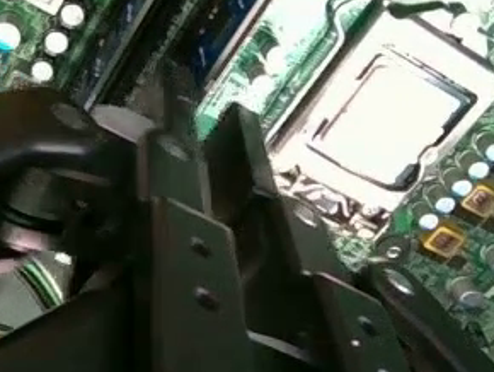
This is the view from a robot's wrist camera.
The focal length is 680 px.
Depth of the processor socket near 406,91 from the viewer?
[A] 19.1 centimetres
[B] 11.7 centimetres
A
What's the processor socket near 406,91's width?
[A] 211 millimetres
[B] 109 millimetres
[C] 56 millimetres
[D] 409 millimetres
C
